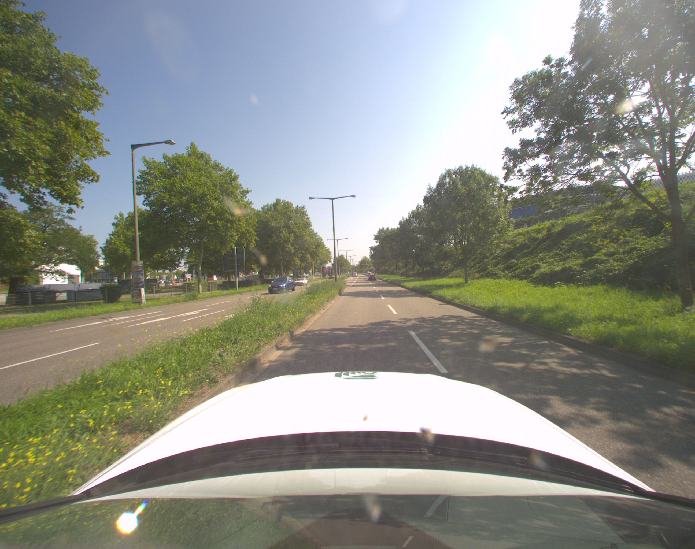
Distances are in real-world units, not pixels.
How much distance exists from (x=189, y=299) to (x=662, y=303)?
2408 cm

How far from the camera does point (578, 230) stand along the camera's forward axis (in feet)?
62.0

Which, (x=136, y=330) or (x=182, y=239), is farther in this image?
(x=182, y=239)

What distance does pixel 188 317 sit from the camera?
417 inches

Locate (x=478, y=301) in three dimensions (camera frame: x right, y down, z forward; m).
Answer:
(5.20, 1.15, 10.70)

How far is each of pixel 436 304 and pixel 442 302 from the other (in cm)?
113

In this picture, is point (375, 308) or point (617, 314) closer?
point (617, 314)

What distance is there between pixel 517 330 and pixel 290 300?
292 inches

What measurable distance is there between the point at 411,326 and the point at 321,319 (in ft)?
9.95

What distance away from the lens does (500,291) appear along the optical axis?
45.6ft

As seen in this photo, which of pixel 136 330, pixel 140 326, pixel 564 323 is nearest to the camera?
pixel 564 323

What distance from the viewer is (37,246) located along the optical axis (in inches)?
490

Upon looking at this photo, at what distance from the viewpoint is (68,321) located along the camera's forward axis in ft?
37.0

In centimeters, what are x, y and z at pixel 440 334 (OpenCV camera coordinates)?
(214, 149, 635)

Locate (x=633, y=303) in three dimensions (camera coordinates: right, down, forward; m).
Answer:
(8.30, 0.89, 7.68)

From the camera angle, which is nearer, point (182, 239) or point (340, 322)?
point (340, 322)

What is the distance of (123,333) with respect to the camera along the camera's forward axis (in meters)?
7.78

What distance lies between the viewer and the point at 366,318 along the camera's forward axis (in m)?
8.95

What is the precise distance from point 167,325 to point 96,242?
28.3 m

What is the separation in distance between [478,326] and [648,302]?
5.09 metres

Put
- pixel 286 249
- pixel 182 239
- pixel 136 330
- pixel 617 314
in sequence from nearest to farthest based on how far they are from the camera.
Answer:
pixel 617 314
pixel 136 330
pixel 182 239
pixel 286 249

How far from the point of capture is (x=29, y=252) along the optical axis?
12276mm

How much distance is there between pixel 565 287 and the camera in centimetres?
1205
